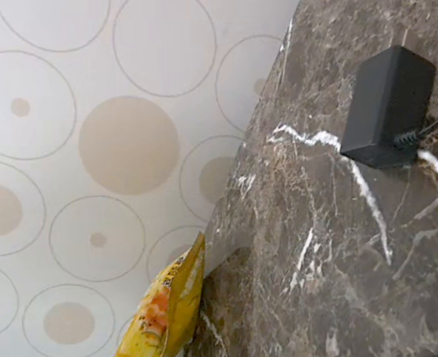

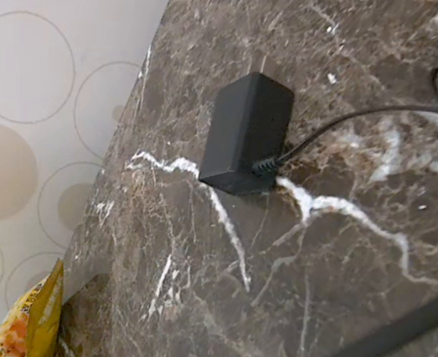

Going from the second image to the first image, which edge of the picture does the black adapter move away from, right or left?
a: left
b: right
a: left
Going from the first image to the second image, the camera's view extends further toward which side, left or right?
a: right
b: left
a: right
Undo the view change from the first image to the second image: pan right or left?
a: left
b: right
a: left
